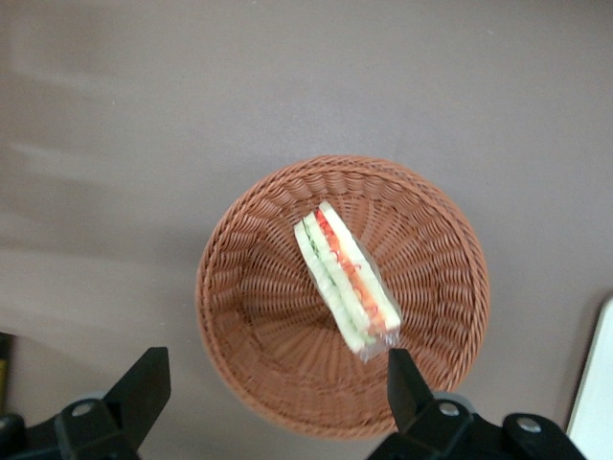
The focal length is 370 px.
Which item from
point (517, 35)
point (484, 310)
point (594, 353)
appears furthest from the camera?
point (594, 353)

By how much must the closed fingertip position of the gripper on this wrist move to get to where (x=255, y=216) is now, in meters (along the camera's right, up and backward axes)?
(-0.043, 0.072, -0.215)

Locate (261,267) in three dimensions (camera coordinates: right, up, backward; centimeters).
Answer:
(-5.2, -3.6, -40.9)

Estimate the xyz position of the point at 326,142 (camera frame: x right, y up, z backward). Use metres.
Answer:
(0.019, 0.101, -0.405)

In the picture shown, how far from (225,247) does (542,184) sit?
1.145 feet

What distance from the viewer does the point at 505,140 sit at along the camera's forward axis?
40.2 centimetres

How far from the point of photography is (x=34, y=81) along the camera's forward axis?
0.404 m

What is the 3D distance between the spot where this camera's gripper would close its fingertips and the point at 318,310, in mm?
249

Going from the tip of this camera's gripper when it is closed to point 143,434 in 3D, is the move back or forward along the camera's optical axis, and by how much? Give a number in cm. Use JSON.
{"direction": "back", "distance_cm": 4.0}

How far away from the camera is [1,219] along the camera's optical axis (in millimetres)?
422

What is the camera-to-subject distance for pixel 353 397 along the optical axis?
16.24 inches

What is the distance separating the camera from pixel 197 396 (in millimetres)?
442

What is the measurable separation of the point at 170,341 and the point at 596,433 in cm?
51.1

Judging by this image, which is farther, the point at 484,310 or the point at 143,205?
the point at 143,205

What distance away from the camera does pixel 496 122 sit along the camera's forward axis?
15.73 inches

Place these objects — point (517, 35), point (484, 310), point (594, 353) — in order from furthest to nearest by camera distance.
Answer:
point (594, 353) → point (517, 35) → point (484, 310)

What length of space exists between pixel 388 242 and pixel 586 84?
27.0 centimetres

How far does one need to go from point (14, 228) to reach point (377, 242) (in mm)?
411

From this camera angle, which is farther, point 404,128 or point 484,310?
point 404,128

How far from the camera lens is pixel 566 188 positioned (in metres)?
0.406

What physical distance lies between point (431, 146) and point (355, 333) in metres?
0.226

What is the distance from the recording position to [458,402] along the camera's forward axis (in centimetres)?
10.6

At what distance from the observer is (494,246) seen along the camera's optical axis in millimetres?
415

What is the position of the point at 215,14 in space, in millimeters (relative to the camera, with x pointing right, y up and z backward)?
(-100, 234, -393)

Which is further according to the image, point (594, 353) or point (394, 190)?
point (594, 353)

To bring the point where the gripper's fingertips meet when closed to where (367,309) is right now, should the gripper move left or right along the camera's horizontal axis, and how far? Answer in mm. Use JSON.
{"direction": "right", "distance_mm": 60}

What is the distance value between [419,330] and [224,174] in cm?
27.6
